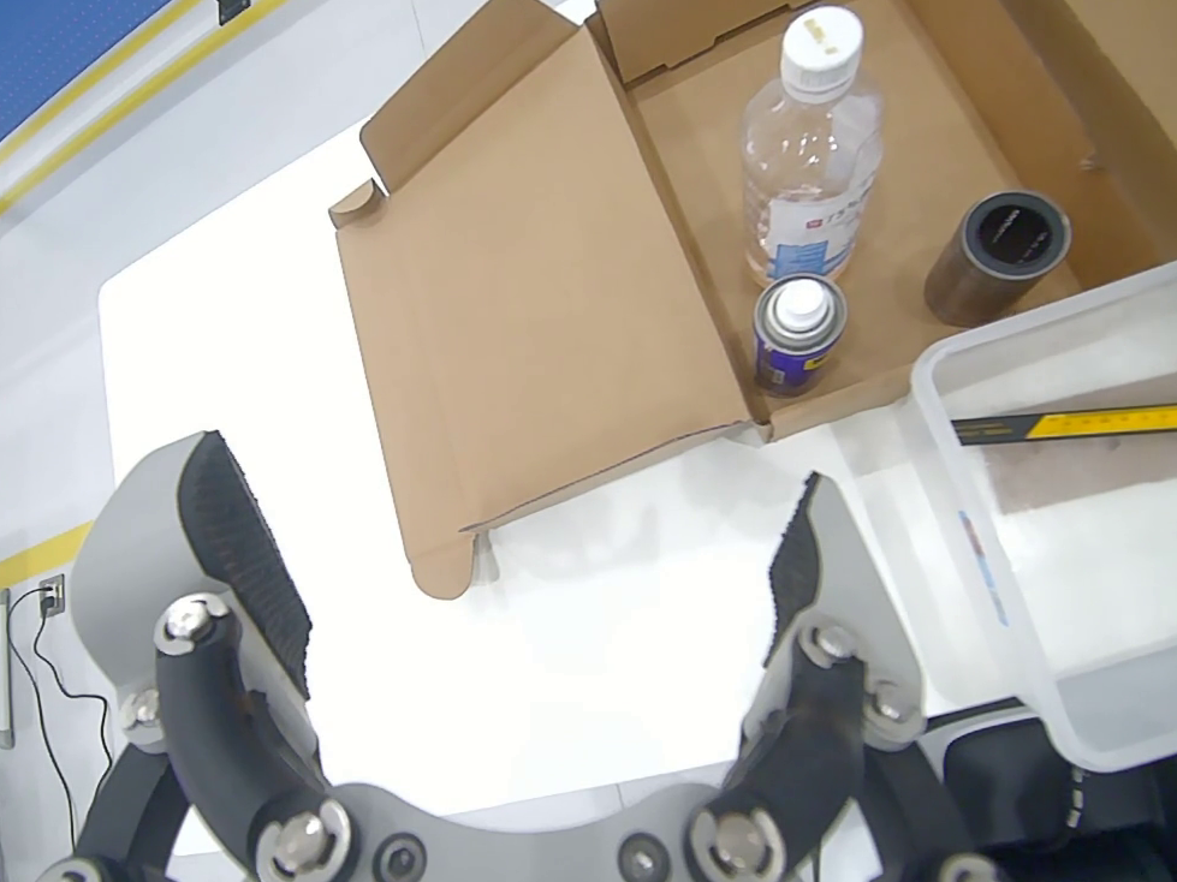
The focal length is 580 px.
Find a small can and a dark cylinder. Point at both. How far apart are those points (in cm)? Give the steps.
Small can: at (800, 317), depth ~ 28.0 cm
Dark cylinder: at (1008, 242), depth ~ 29.9 cm
Offset across the image ~ 13.6 cm
Depth offset = 29.9 - 28.0 = 1.9 cm
Distance = sqrt(offset across the image**2 + depth offset**2) = sqrt(13.6**2 + 1.9**2) = 13.7 cm
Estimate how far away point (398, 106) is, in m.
0.433
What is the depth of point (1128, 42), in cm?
33.2
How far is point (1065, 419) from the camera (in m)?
0.314
